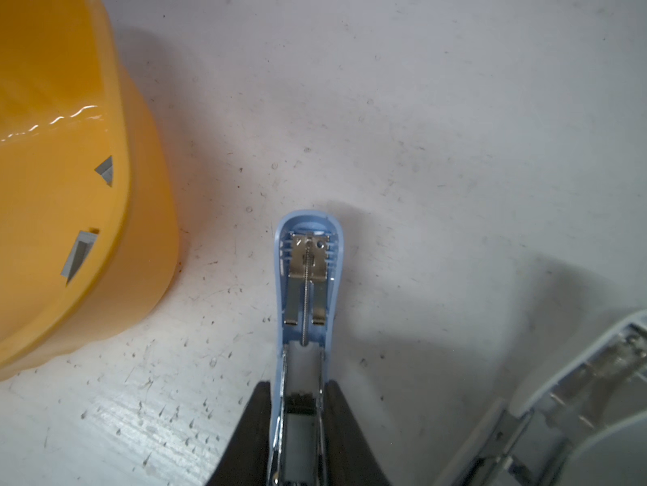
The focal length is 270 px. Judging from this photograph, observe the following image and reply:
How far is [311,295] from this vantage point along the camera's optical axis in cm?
11.6

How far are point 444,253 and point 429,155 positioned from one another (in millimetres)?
55

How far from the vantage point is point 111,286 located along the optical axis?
0.08m

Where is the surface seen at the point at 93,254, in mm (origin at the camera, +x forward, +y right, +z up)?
(73, -67, -3)

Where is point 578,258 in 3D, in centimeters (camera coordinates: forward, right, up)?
(15.0, 12.7, -0.7)

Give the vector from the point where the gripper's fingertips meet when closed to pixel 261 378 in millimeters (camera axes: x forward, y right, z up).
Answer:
(32, -19, -10)

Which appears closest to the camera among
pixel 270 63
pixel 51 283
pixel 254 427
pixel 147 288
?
pixel 254 427

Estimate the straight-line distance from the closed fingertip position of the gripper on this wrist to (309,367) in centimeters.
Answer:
2.0

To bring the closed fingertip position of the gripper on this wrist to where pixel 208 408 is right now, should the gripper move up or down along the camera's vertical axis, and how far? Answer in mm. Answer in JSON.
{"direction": "down", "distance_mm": 22}

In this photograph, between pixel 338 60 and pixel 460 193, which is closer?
pixel 460 193

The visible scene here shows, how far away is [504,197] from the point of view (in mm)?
158

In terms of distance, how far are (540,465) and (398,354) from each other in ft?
0.19

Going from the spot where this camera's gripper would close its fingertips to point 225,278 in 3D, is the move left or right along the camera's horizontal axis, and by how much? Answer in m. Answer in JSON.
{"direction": "left", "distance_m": 0.041}

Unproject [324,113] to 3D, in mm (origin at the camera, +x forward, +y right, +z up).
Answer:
(169, 0, 75)

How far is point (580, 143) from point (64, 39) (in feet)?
0.93

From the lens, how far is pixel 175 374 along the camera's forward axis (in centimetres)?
12.5

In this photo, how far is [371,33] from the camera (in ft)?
0.62

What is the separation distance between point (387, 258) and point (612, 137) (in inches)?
5.83

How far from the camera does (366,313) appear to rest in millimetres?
138

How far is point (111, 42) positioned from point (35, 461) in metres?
0.17

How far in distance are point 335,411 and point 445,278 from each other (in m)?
0.09

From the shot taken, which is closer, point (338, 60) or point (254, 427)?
point (254, 427)

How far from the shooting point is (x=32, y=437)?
0.11 m

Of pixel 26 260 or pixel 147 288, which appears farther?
pixel 26 260

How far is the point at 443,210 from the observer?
0.506 ft

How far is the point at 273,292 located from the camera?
0.14 meters

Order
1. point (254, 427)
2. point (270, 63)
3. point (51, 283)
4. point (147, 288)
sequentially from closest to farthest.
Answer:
point (254, 427)
point (147, 288)
point (51, 283)
point (270, 63)
